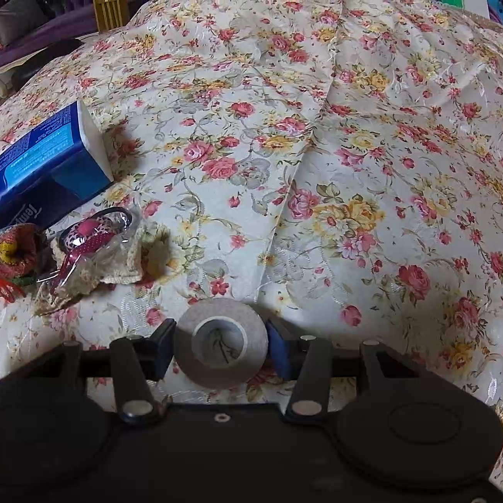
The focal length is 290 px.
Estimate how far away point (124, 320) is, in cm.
17.6
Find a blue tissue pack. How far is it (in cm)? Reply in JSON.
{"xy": [35, 174], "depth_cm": 18.6}
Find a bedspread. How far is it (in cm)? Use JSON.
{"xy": [332, 154], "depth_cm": 21.2}
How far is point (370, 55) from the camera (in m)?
0.273
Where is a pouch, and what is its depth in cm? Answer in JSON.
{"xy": [11, 252], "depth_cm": 16.5}
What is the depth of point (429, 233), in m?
0.175
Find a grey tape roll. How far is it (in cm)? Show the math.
Position in the image: (185, 348)
Endpoints: (219, 297), (222, 389)
Apparent span = sqrt((222 - 219)^2 + (389 - 297)^2) = 92 px
Physical span: about 4.2 cm
Depth = focal length * physical span / apparent span = 290 * 4.2 / 92 = 13.2 cm
